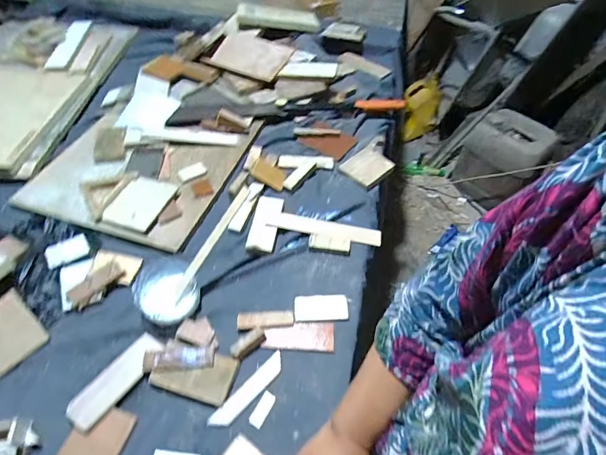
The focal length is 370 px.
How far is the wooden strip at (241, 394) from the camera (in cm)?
49.2
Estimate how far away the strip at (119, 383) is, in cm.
49.4
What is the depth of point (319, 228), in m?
0.651
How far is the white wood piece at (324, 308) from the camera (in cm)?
57.5
